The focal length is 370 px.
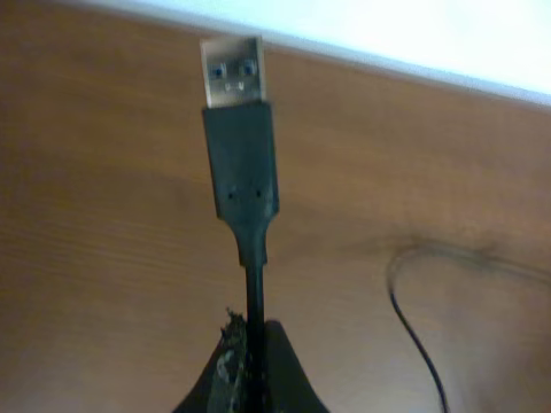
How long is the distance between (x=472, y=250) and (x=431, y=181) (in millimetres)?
77

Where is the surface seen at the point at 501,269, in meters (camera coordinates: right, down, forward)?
(0.218, 0.061, 0.366)

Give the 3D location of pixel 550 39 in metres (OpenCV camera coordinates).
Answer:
(0.218, -0.133, 0.301)

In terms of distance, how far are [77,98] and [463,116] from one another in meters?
0.373

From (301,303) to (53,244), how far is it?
0.733ft

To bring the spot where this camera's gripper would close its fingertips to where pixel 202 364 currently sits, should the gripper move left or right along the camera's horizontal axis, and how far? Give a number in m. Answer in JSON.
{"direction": "left", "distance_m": 0.059}

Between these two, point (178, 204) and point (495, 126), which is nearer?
point (178, 204)

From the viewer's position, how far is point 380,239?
35.4 cm

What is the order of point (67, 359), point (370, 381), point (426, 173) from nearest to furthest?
point (67, 359), point (370, 381), point (426, 173)

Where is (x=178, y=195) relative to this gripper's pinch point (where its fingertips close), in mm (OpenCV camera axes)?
(-83, -44, 239)

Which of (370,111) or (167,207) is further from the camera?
(370,111)

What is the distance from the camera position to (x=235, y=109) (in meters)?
0.090

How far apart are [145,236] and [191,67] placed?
0.165m

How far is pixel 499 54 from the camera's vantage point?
0.328 m

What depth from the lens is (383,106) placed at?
37.0cm

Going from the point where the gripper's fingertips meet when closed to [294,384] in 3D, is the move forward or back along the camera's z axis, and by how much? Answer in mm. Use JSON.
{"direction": "back", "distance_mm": 32}

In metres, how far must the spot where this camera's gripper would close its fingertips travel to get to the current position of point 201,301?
0.244

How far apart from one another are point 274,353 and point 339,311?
0.923 ft

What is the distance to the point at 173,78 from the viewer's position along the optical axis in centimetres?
34.7

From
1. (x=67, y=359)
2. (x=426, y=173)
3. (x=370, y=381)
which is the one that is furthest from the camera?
(x=426, y=173)

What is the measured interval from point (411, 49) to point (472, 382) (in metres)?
0.312

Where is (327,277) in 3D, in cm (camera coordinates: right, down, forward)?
(4.7, 6.5, 34.3)

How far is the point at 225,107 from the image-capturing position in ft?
0.296

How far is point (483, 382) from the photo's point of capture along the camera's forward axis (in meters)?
0.350

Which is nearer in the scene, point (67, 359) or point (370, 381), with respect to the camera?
point (67, 359)

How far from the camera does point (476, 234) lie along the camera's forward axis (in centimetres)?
36.7

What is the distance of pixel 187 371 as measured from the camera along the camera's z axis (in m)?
0.317
